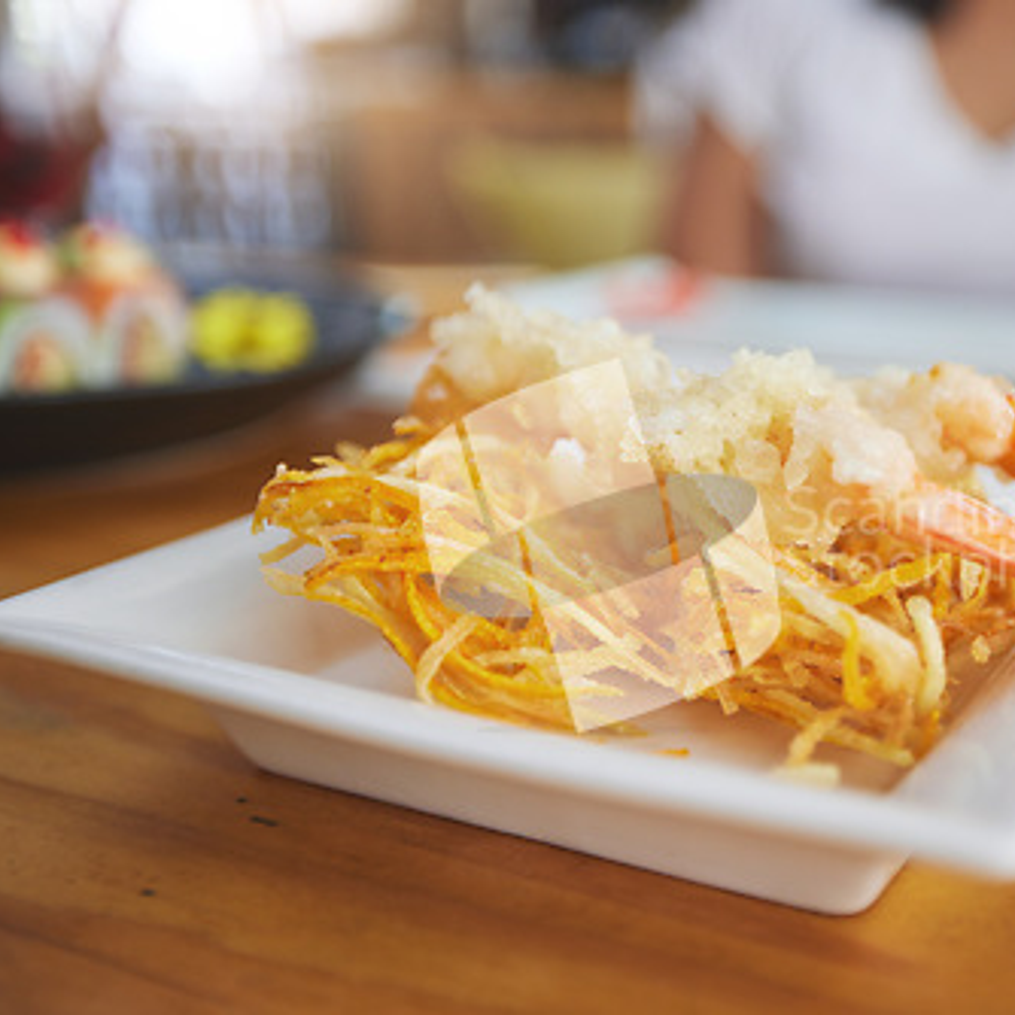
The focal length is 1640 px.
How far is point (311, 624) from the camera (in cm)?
27.0
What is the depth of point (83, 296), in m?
0.42
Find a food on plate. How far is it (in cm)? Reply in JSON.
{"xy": [730, 502], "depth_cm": 24.6}
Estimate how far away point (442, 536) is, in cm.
24.5
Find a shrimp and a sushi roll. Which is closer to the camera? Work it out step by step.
Shrimp: at (837, 442), depth ≈ 23.9 cm
Sushi roll: at (126, 308), depth ≈ 42.3 cm
Depths: 23.9 < 42.3
Answer: shrimp
